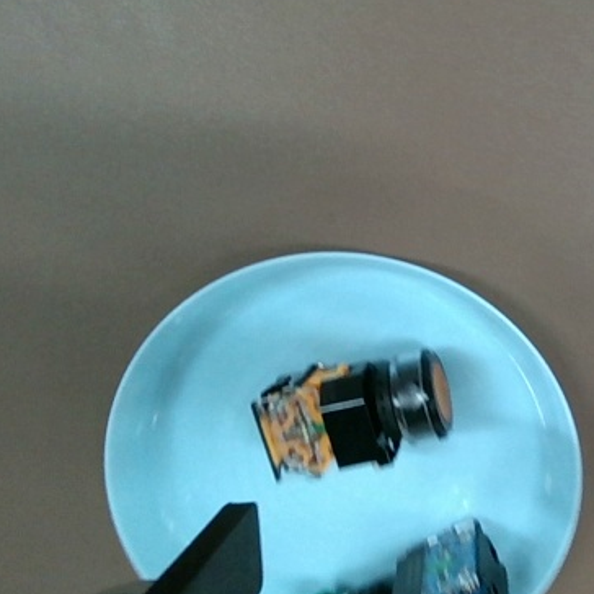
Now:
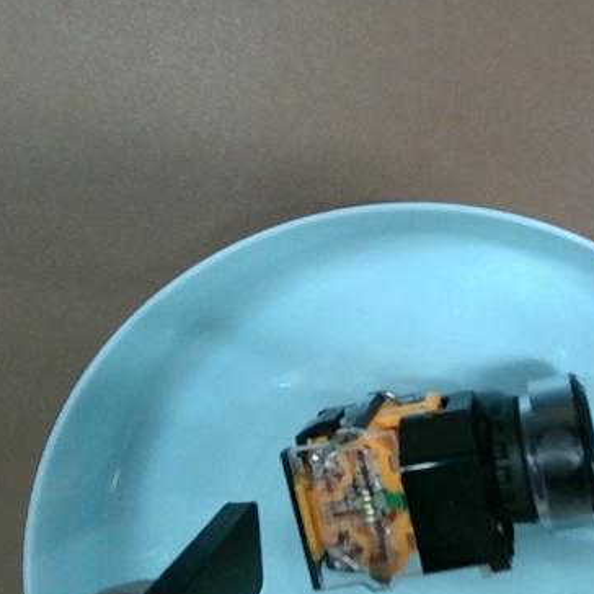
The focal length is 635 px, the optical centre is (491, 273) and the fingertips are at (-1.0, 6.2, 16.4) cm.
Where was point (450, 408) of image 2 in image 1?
[352, 372]
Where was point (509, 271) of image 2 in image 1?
[391, 285]
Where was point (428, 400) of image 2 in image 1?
[339, 368]
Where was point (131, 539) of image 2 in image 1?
[166, 464]
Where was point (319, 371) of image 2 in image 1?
[278, 348]
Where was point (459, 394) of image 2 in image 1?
[359, 363]
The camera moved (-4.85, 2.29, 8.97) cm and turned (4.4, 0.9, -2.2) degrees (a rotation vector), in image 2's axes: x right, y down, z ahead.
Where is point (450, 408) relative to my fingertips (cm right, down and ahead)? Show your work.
Match in image 1: (352, 372)
Lens distortion: small
Without the rotation = (352, 372) rotated by (-4.4, -0.9, 2.2) degrees = (335, 417)
Shift in x = 335 - 450 = -115 px
Pixels from centre = 335 - 491 = -156 px
Depth = (focal length * move right - pixels from centre * move ahead) / shift = (635 * (-4.85) - (-156) * 8.97) / (-115) = (-3079.75 - (-1399.32)) / (-115) = -1680.43 / (-115) = 14.6 cm
Right of the camera = (x - centre x) * depth / focal length = (450 - 491) * 14.6 / 635 = -0.9 cm
Down from the camera = (y - centre y) * depth / focal length = (408 - 273) * 14.6 / 635 = 3.1 cm
From the fingertips = (right, down, depth) - fingertips = (-0.9, 3.1, 14.6) - (-1.0, 6.2, 16.4) = (0.1, -3.1, -1.8) cm
Between the fingers? no
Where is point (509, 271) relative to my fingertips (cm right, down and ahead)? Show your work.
Match in image 1: (391, 285)
Lens distortion: small
Without the rotation = (391, 285) rotated by (-4.4, -0.9, 2.2) degrees = (379, 330)
Shift in x = 379 - 509 = -130 px
Pixels from centre = 379 - 491 = -112 px
Depth = (focal length * move right - pixels from centre * move ahead) / shift = (635 * (-4.85) - (-112) * 8.97) / (-130) = (-3079.75 - (-1004.64)) / (-130) = -2075.11 / (-130) = 16.0 cm
Right of the camera = (x - centre x) * depth / focal length = (509 - 491) * 16.0 / 635 = 0.5 cm
Down from the camera = (y - centre y) * depth / focal length = (271 - 273) * 16.0 / 635 = -0.1 cm
From the fingertips = (right, down, depth) - fingertips = (0.5, -0.1, 16.0) - (-1.0, 6.2, 16.4) = (1.5, -6.3, -0.4) cm
Between the fingers? no
